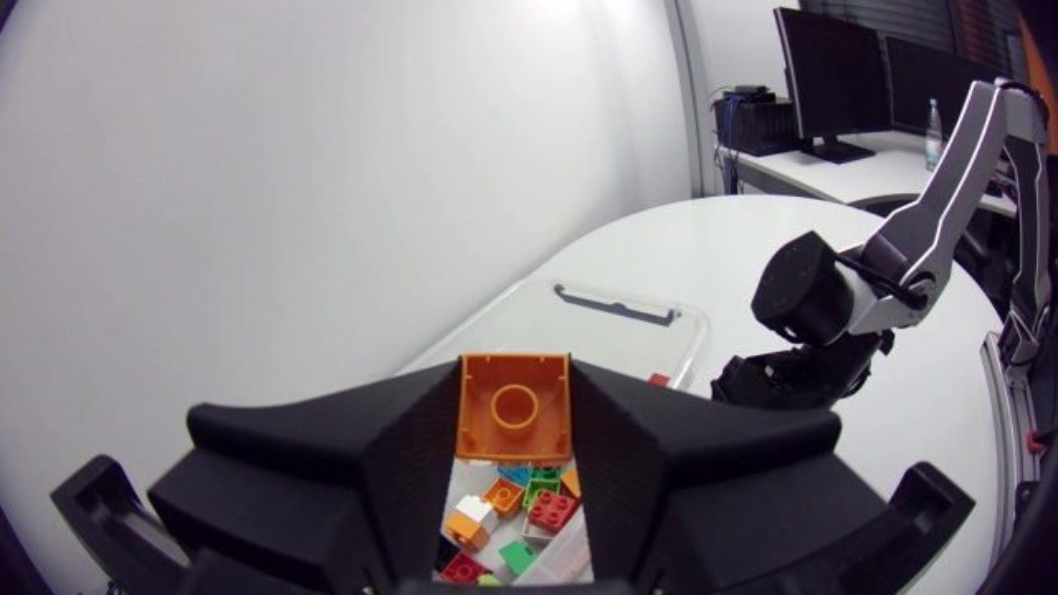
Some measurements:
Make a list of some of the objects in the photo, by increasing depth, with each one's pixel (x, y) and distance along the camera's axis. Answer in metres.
clear plastic box: [566, 557], 0.135 m
green toy brick: [516, 554], 0.246 m
red toy brick: [462, 569], 0.248 m
blue toy brick: [447, 549], 0.266 m
white toy brick: [533, 534], 0.277 m
clear plastic box: [642, 337], 0.307 m
blue toy brick: [519, 475], 0.328 m

